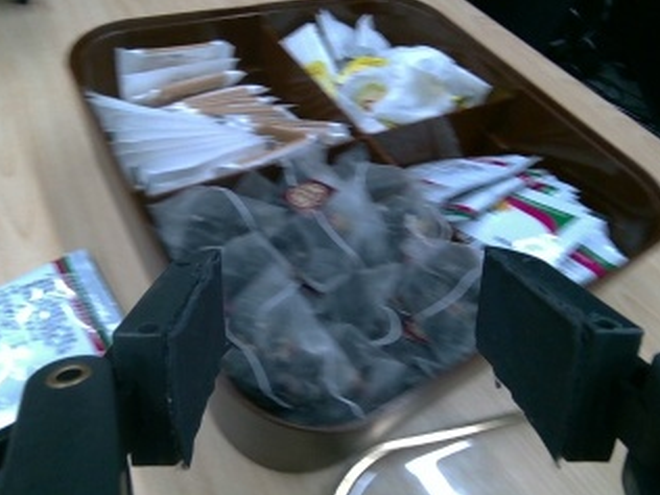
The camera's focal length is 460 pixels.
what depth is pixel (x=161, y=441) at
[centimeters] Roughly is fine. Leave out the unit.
7
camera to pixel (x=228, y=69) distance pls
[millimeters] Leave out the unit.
281
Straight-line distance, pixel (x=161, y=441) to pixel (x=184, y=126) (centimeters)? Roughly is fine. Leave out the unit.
18
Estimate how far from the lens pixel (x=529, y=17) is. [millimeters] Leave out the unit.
1438
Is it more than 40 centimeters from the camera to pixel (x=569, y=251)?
No.
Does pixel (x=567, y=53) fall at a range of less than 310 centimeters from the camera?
Yes.
